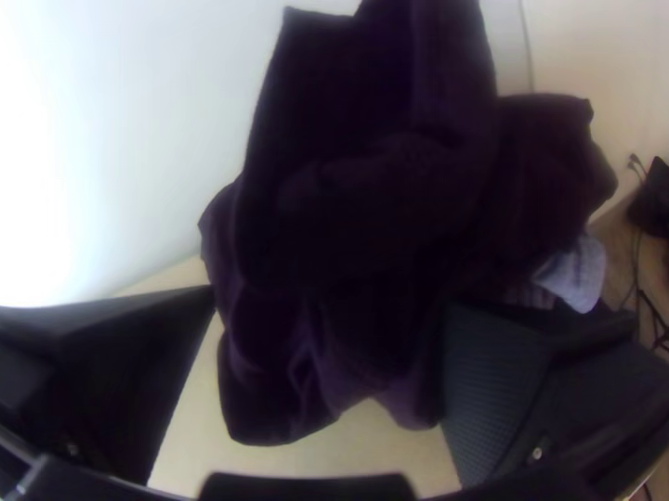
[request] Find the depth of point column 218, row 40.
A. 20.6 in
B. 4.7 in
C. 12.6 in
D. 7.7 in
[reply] C. 12.6 in
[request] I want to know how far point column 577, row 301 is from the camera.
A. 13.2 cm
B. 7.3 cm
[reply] A. 13.2 cm
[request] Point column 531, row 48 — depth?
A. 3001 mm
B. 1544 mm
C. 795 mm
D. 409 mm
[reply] D. 409 mm
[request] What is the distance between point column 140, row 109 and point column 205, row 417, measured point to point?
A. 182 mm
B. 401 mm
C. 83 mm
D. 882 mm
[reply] B. 401 mm
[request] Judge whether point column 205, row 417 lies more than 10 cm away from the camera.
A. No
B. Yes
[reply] B. Yes
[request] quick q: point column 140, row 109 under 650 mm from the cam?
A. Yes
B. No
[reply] A. Yes
